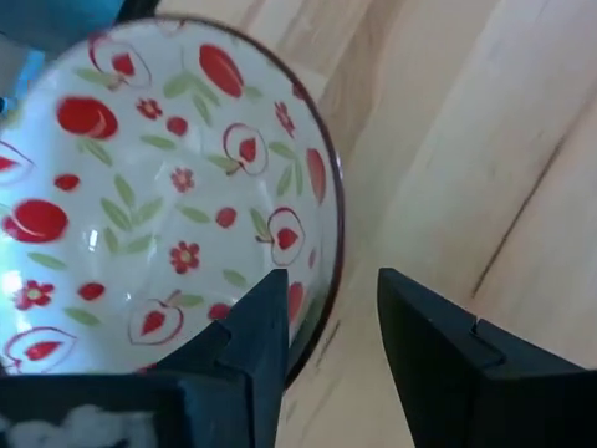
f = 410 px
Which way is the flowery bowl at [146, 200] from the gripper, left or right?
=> left
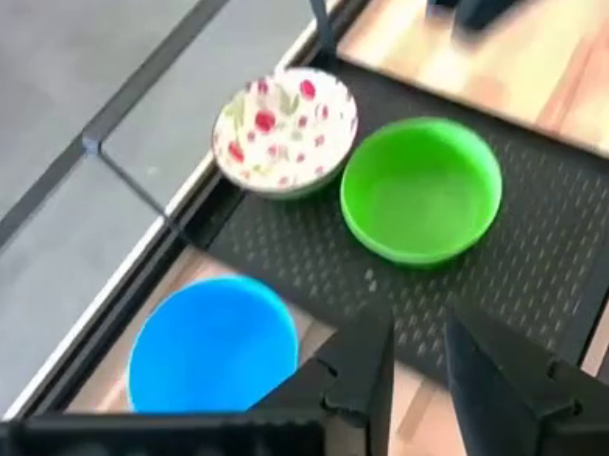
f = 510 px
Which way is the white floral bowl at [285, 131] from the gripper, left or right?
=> left
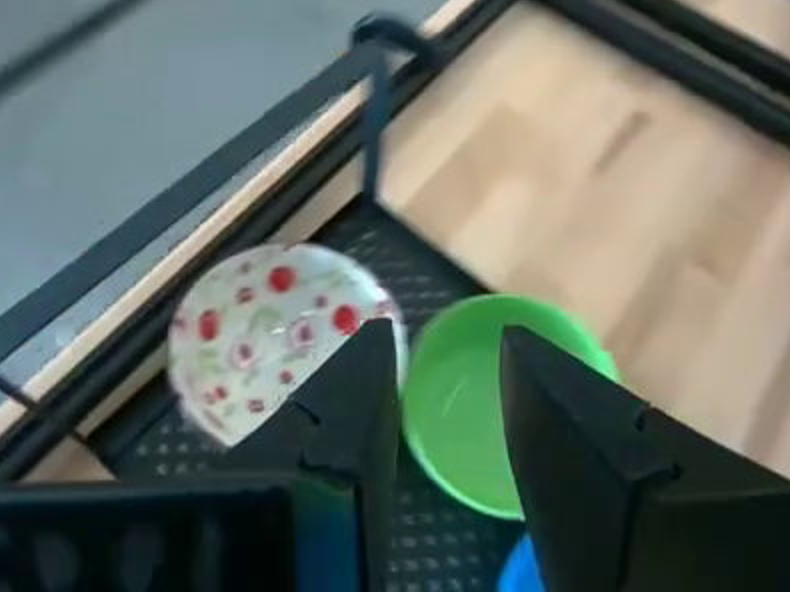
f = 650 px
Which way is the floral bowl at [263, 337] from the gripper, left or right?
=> left
